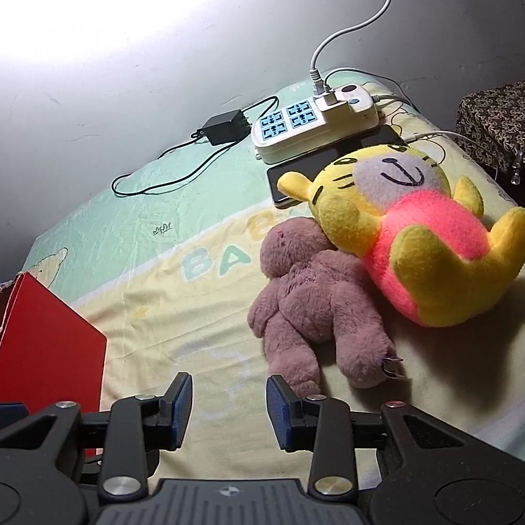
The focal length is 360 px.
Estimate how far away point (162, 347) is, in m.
0.35
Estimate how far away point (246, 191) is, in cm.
44.2
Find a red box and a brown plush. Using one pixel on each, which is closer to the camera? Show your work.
Red box: pixel (49, 353), depth ≈ 30.9 cm
Brown plush: pixel (316, 300), depth ≈ 24.7 cm
Compare the depths: 24.7 < 30.9
Answer: brown plush
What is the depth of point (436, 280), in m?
0.16
